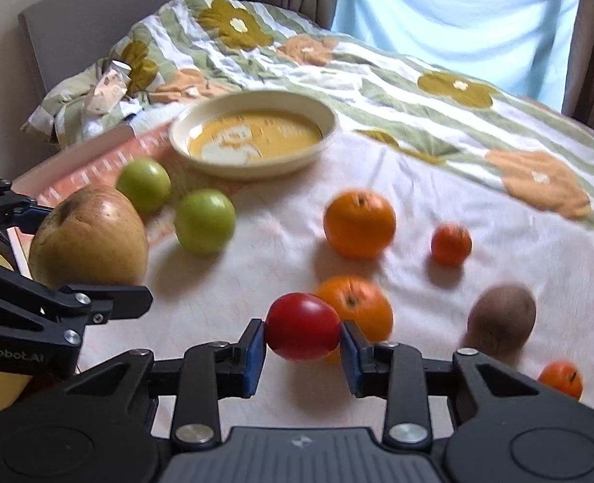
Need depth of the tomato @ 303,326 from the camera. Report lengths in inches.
About 5 inches
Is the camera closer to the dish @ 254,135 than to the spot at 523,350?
No
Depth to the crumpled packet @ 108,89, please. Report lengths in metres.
About 0.93 metres
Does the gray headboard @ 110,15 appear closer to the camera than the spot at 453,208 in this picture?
No
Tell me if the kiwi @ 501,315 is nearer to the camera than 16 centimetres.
No
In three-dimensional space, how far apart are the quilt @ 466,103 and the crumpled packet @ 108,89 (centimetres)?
About 108 centimetres
